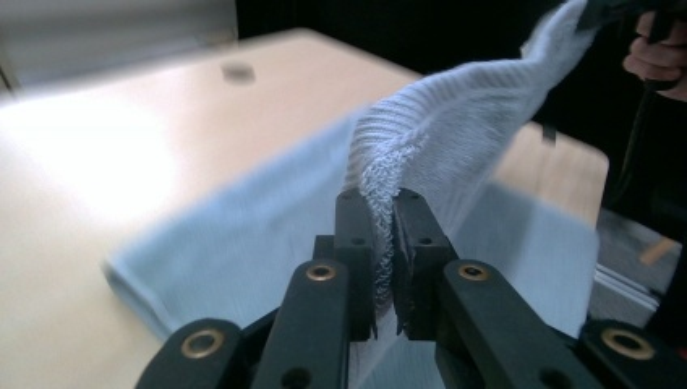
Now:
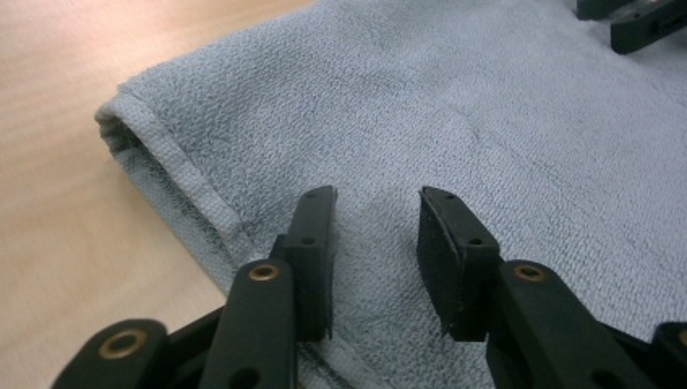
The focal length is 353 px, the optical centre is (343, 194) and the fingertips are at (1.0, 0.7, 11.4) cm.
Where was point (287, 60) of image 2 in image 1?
[192, 228]
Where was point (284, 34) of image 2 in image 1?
[190, 214]
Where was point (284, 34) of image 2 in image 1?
[190, 214]
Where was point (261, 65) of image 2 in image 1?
[179, 234]
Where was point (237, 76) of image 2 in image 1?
[166, 243]
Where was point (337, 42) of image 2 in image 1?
[220, 212]
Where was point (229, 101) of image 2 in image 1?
[162, 257]
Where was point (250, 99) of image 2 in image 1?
[173, 254]
